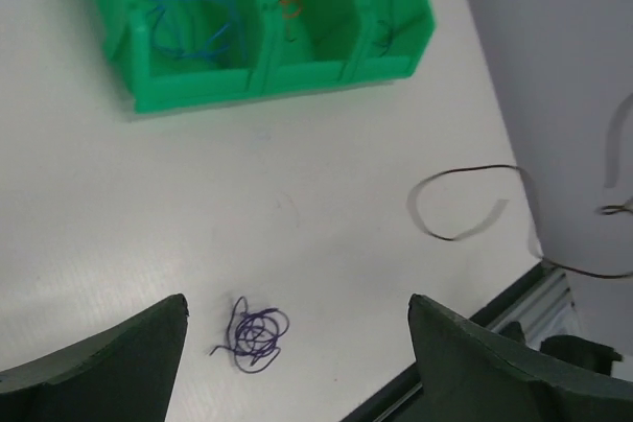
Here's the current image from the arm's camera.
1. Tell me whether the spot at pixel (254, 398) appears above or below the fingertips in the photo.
below
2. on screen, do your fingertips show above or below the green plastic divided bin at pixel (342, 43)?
below
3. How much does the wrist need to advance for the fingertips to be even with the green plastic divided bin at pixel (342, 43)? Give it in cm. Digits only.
36.4
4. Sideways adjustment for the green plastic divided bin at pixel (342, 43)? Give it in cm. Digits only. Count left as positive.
-4.4
